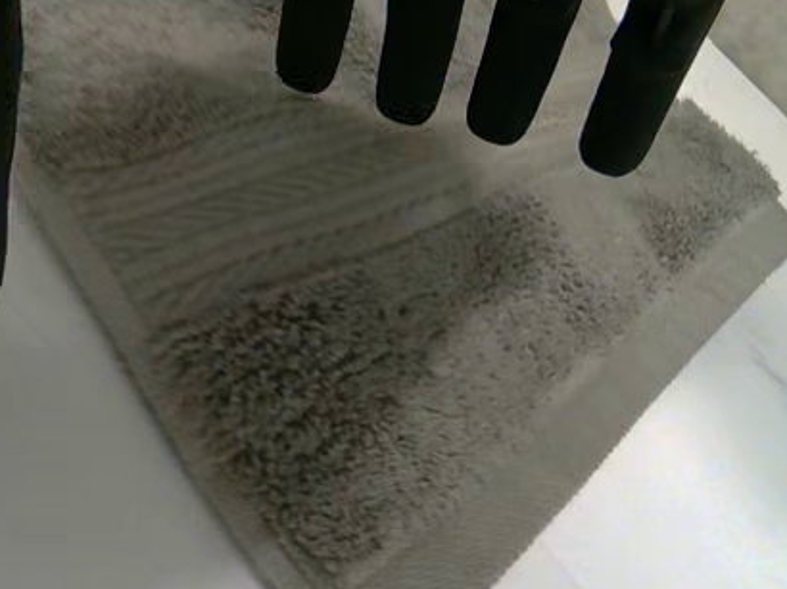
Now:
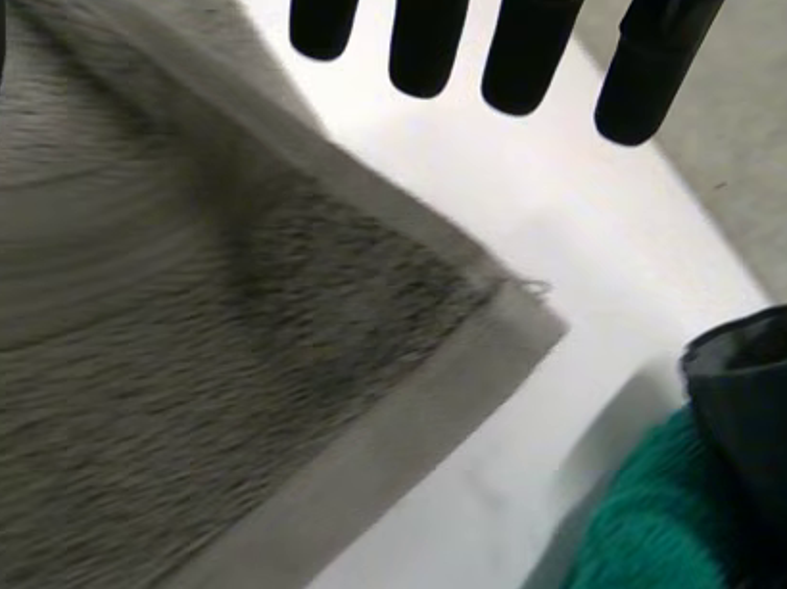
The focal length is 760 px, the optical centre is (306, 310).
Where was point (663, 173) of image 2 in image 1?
[779, 118]
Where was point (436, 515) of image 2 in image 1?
[748, 389]
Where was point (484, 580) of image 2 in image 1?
out of view
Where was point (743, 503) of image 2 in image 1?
out of view
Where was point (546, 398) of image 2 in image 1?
[780, 301]
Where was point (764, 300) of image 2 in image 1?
out of view
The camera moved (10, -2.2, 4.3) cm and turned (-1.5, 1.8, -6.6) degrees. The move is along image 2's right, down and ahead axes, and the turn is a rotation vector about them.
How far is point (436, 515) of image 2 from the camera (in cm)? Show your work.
Same point in image 1: (748, 389)
Lens distortion: small
With the camera's turn undone = (748, 389) rotated by (1.5, -1.8, 6.6) degrees = (705, 416)
Parallax in x = 705 - 436 = 269 px
Pixels from centre = 705 - 306 = 399 px
Depth = (focal length × move right - pixels from centre × move ahead) / parallax = (760 × 10 - 399 × 4.3) / 269 = (7600 - 1715.7) / 269 = 5884.3 / 269 = 21.9 cm
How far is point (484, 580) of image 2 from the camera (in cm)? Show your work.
Same point in image 1: out of view, so can't triangulate
Estimated depth ≈ 21.3 cm
